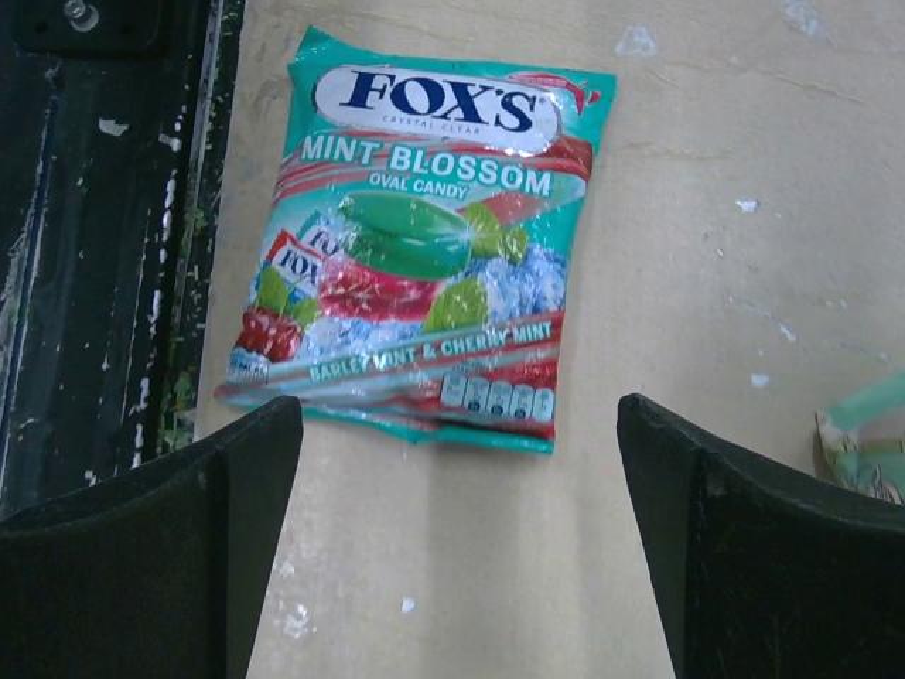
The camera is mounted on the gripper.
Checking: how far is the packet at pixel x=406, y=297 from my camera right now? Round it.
20cm
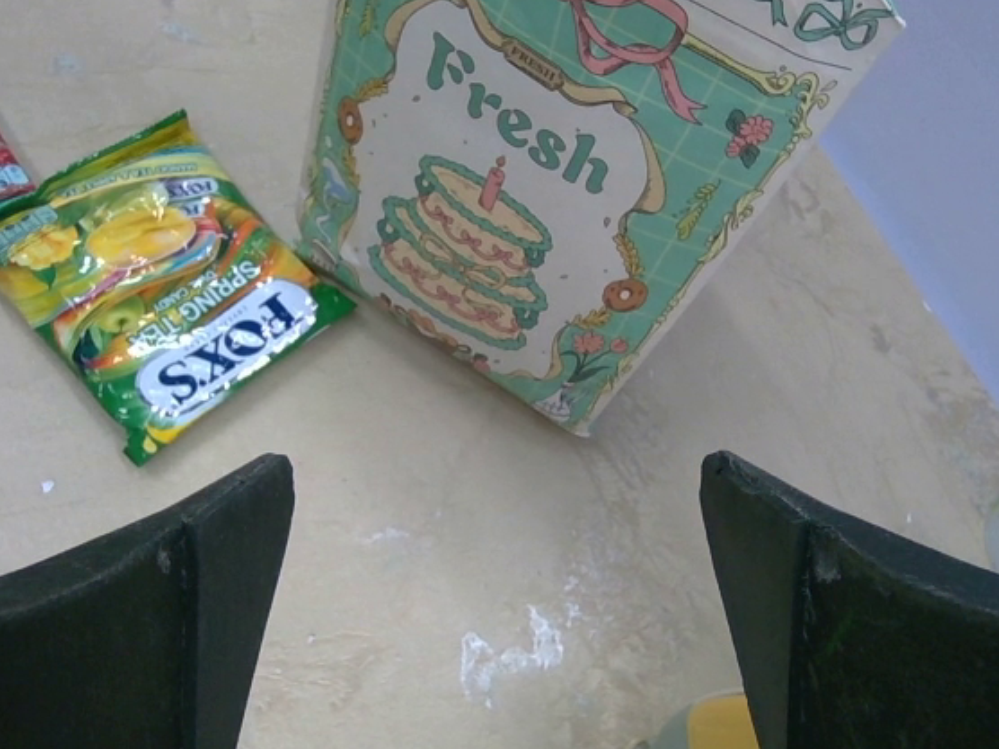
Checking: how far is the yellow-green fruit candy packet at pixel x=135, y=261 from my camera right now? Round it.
36cm
